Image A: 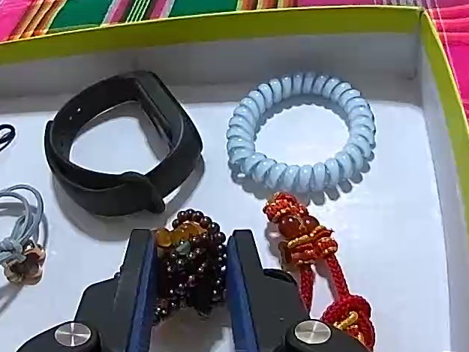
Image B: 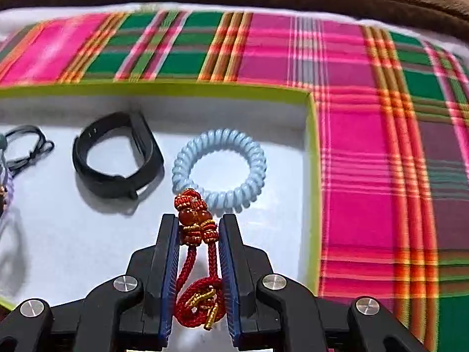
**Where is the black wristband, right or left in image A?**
left

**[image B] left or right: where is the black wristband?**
left

